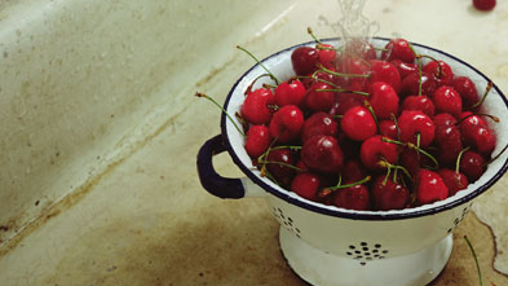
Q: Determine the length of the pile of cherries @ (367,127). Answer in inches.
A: Approximately 6.9 inches.
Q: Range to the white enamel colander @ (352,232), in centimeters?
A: 77.0 centimeters, roughly.
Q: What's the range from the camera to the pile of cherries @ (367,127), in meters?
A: Close to 0.819 meters.
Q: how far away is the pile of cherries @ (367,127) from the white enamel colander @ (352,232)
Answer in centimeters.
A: Looks like 7.9 centimeters.
